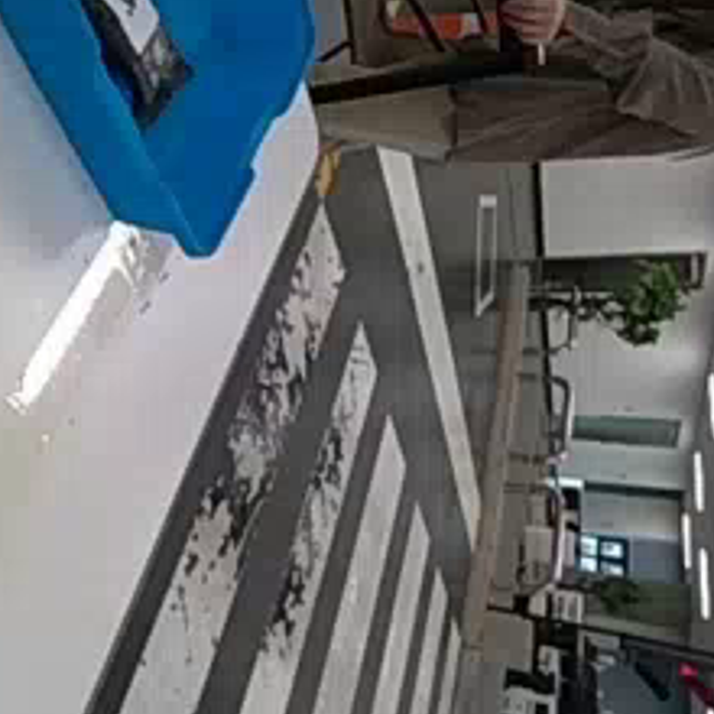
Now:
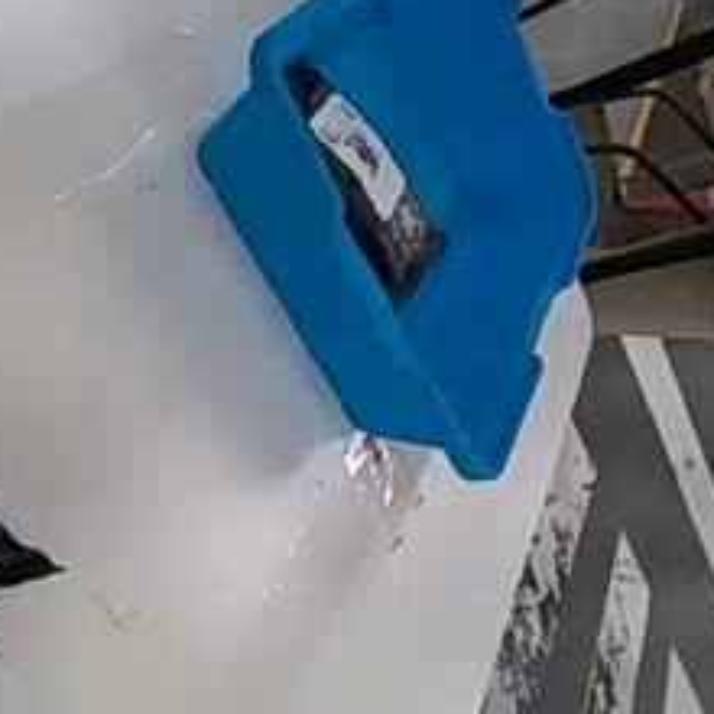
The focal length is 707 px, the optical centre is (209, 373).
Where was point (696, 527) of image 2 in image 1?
[418, 320]
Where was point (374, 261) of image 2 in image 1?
[126, 89]
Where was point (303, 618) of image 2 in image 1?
[73, 354]
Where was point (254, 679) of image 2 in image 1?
[39, 393]
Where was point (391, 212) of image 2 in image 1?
[144, 46]
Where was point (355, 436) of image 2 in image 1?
[114, 225]
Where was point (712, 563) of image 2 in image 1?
[427, 348]
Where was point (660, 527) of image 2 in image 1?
[391, 320]
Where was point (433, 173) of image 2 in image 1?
[188, 3]
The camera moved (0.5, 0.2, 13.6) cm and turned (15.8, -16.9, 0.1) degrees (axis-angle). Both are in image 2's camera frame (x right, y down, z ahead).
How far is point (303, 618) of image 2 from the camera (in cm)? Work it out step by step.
Match in image 1: (73, 354)
Lens distortion: small
Without the rotation = (73, 354) rotated by (-15.8, 16.9, -0.1) degrees = (284, 553)
Parallax in y = 553 - 618 = -65 px
Pixels from centre = 553 - 373 = 180 px
Depth = (focal length * move down - pixels from centre * move ahead) / parallax = (707 * 0.2 - 180 * 13.6) / (-65) = (141.4 - 2448) / (-65) = -2306.6 / (-65) = 35.5 cm
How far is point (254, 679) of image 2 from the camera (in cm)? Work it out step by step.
Match in image 1: (39, 393)
Lens distortion: small
Without the rotation = (39, 393) rotated by (-15.8, 16.9, -0.1) degrees = (249, 593)
Parallax in y = 593 - 679 = -86 px
Pixels from centre = 593 - 373 = 220 px
Depth = (focal length * move down - pixels from centre * move ahead) / parallax = (707 * 0.2 - 220 * 13.6) / (-86) = (141.4 - 2992) / (-86) = -2850.6 / (-86) = 33.1 cm
